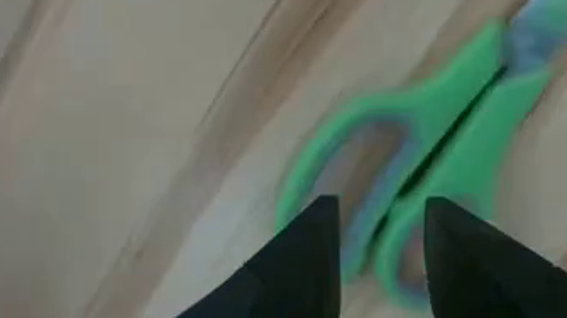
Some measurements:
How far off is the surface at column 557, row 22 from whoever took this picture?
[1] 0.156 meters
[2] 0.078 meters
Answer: 1
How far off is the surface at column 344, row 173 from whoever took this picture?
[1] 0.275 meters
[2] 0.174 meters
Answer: 2
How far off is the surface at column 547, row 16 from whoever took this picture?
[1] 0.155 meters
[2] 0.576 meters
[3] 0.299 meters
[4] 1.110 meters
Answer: 1
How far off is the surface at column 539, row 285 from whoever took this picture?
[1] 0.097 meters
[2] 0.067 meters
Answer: 2
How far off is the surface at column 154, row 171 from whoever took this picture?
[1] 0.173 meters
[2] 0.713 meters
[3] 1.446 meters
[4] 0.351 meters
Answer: 1
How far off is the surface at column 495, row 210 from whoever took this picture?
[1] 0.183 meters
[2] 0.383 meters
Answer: 1
